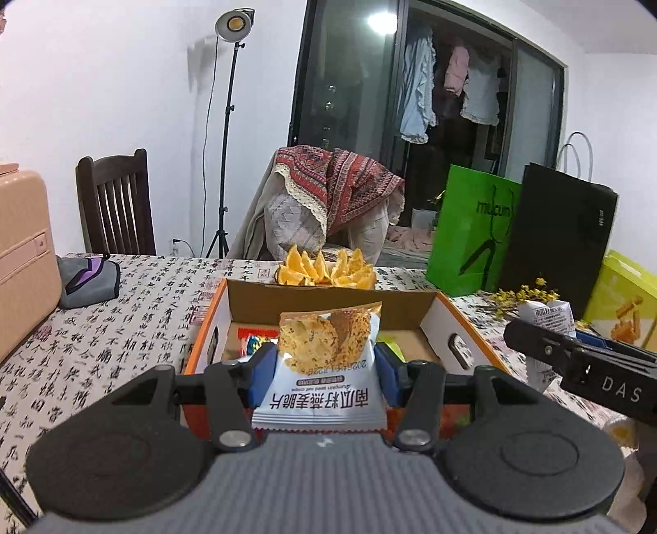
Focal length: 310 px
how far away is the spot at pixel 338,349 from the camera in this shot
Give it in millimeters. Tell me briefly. Its depth is about 144 mm.
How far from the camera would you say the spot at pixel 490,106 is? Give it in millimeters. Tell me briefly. Roughly 2472 mm.
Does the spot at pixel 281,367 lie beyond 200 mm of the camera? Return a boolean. False
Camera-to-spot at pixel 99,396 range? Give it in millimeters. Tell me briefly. That's 256 mm.
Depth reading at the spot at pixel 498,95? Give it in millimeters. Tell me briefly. Roughly 2430 mm from the viewpoint.
